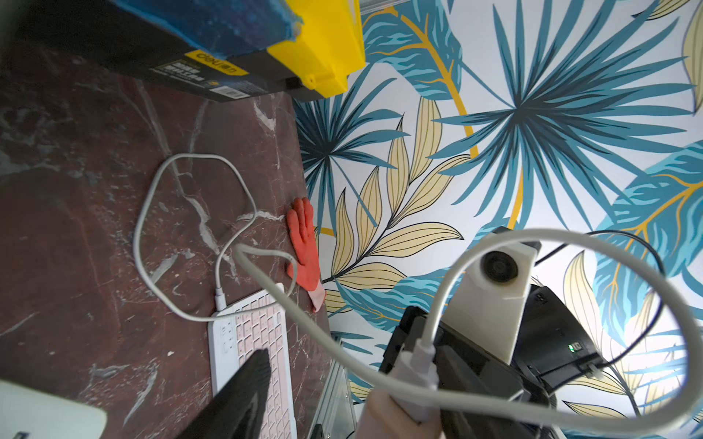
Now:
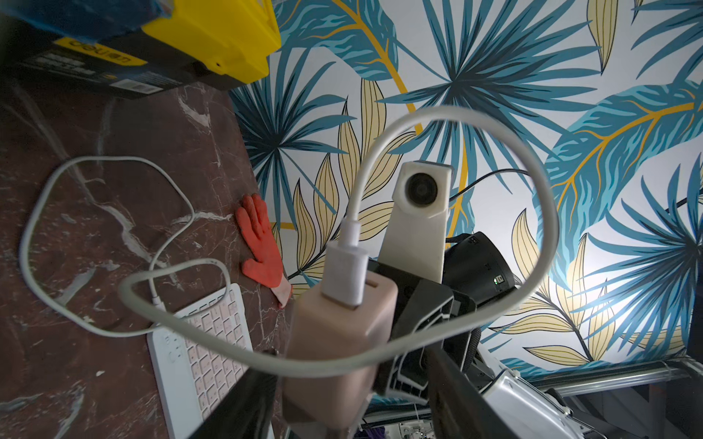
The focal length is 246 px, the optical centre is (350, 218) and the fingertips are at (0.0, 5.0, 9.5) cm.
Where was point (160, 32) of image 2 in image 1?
[280, 52]
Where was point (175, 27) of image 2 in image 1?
[293, 49]
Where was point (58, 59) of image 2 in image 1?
[182, 67]
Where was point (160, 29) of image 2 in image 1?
[281, 49]
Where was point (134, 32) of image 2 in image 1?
[260, 51]
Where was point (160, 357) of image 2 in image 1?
[216, 346]
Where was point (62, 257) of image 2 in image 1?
[155, 242]
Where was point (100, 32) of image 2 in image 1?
[233, 50]
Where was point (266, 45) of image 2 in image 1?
[353, 64]
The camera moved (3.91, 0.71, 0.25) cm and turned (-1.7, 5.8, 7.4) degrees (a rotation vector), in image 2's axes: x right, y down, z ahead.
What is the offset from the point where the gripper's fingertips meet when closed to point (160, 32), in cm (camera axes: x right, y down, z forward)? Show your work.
In image 1: (280, 52)
Lens distortion: small
Corrected for the turn = (280, 52) rotated by (1.7, -5.8, -7.4) degrees = (227, 47)
Shift in x = 227 - 160 = 67 px
Pixels from centre = 227 - 350 = -123 px
Depth = (focal length · move right - pixels from centre · move ahead) / shift = (246 · 3.91 - (-123) · 0.25) / 67 = (961.86 - (-30.75)) / 67 = 992.61 / 67 = 14.8 cm
Right of the camera ≈ -11.5 cm
Down from the camera ≈ -10.6 cm
Offset = (right, down, depth) - fingertips = (-11.5, -10.6, 14.8) - (0.0, 5.0, 9.5) = (-11.5, -15.6, 5.3) cm
Between the fingers? no
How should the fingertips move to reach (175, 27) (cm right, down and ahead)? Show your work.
In image 1: (293, 49)
Lens distortion: small
Corrected for the turn = (293, 49) rotated by (1.7, -5.8, -7.4) degrees = (241, 43)
Shift in x = 241 - 175 = 66 px
Pixels from centre = 241 - 350 = -109 px
Depth = (focal length · move right - pixels from centre · move ahead) / shift = (246 · 3.91 - (-109) · 0.25) / 66 = (961.86 - (-27.25)) / 66 = 989.11 / 66 = 15.0 cm
Right of the camera ≈ -10.7 cm
Down from the camera ≈ -10.9 cm
Offset = (right, down, depth) - fingertips = (-10.7, -10.9, 15.0) - (0.0, 5.0, 9.5) = (-10.7, -15.9, 5.5) cm
Between the fingers? no
